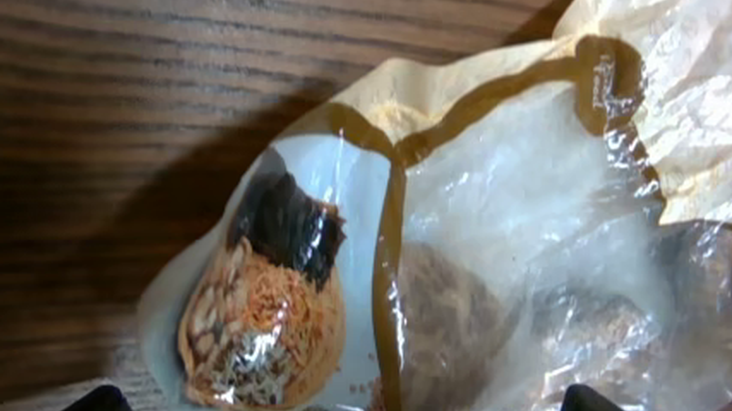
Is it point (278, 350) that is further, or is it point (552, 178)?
point (552, 178)

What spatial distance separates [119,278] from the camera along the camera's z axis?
0.102 m

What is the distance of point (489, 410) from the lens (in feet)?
0.378

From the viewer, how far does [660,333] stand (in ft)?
0.450

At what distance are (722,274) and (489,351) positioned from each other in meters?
0.072

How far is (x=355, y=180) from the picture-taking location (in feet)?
0.283

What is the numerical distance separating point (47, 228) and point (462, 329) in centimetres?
7.9

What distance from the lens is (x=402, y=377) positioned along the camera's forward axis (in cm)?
9.7

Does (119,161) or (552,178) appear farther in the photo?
(552,178)

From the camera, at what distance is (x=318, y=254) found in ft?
0.274

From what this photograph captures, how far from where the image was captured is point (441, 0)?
121 mm

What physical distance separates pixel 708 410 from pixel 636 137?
0.230 feet

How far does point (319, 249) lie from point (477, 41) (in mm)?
69

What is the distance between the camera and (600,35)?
0.422 feet

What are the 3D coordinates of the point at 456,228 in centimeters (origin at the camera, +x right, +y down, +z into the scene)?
(1.8, 0.5, 11.2)

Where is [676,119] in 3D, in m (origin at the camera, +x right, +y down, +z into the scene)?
(0.071, -0.020, 0.133)

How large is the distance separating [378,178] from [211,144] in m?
0.036

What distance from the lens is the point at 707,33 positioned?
133mm

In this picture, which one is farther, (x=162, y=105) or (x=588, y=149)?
(x=588, y=149)

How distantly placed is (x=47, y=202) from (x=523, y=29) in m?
0.107

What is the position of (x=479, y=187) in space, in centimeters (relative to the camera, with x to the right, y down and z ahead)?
(2.2, -0.4, 11.3)
